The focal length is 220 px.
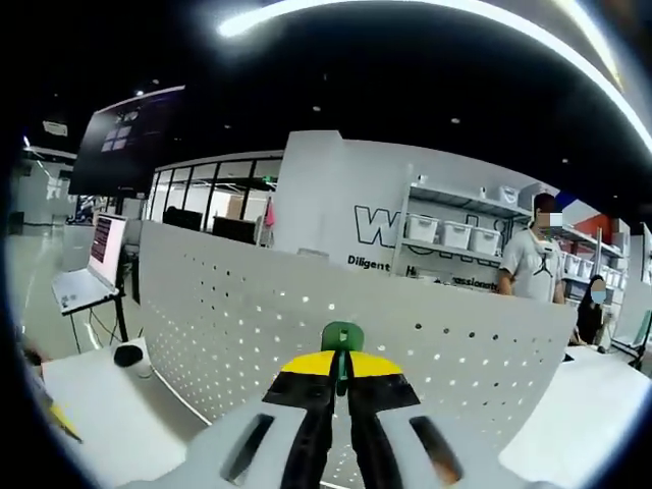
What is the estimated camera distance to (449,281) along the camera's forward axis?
88.98 inches

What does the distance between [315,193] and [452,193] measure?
1595mm

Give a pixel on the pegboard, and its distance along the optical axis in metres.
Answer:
[306,326], 0.193 metres

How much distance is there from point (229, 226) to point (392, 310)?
358.4 cm

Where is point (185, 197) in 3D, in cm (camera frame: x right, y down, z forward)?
(-359.8, -124.4, 410.2)

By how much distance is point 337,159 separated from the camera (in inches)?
100.77

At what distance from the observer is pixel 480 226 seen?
217.5cm

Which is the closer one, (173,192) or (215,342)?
(215,342)

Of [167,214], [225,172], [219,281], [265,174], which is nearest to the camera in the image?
[219,281]

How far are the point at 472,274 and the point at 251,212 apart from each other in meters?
3.540

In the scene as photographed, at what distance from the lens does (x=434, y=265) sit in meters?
2.300

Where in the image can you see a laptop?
(97, 260)

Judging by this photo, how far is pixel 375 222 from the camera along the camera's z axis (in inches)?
98.20

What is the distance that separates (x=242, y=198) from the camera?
12.055 feet

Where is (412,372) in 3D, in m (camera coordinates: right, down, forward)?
(0.068, 0.111, 0.163)

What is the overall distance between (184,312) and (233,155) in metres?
4.288

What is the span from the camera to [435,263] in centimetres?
229.6

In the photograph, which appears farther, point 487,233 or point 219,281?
point 487,233

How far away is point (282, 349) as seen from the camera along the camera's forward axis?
0.659ft
